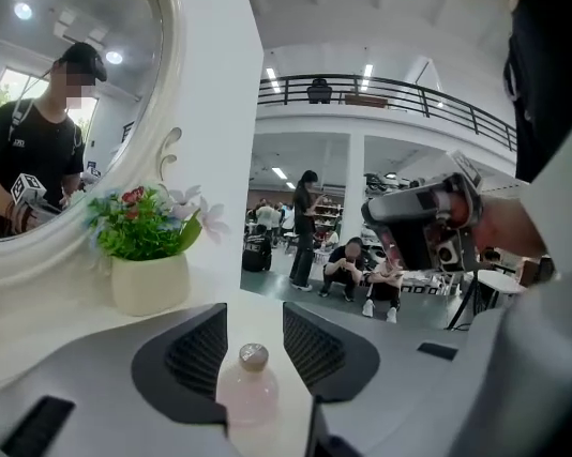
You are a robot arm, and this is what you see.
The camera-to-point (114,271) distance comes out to 0.15 m.
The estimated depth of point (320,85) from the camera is 2.39 m.
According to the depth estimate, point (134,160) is 0.19 m from the camera.
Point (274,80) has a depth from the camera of 2.41 m.
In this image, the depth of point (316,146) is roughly 2.76 m.
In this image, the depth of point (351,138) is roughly 2.10 m.
